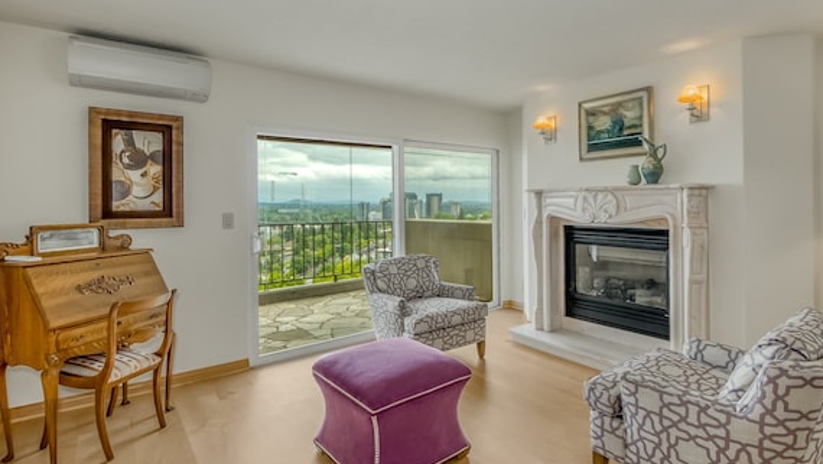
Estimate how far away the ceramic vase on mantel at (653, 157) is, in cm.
342.0
